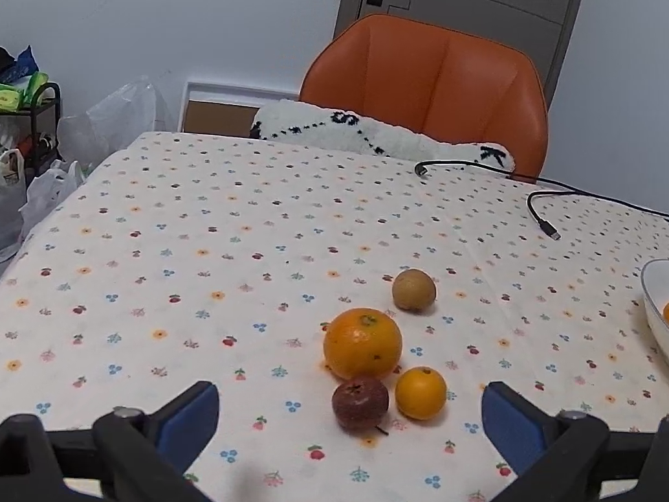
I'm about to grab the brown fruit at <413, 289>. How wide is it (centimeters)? approx. 2.8 centimeters
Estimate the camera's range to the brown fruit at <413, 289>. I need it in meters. approx. 0.295 meters
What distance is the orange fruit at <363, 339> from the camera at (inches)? approx. 8.9 inches
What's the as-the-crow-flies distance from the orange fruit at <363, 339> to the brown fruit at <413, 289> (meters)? approx. 0.079 meters
